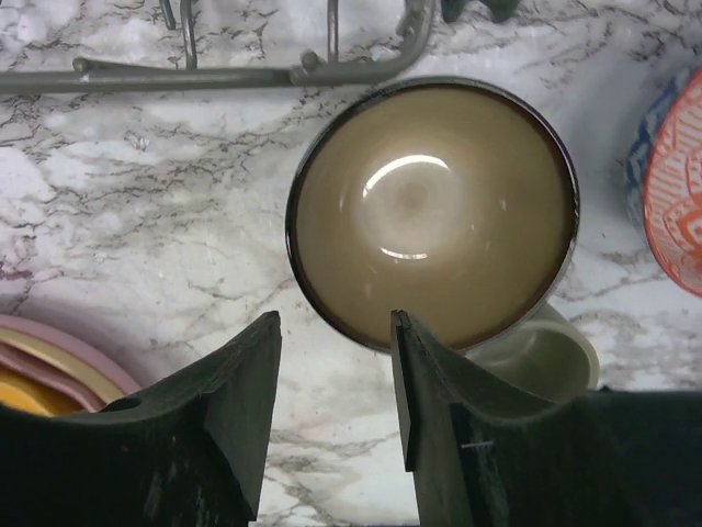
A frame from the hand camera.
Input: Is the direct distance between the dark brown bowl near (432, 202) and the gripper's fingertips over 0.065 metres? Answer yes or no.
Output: yes
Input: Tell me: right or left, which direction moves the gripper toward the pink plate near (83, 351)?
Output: left
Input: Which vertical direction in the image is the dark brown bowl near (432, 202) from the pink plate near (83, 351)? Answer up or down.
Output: up
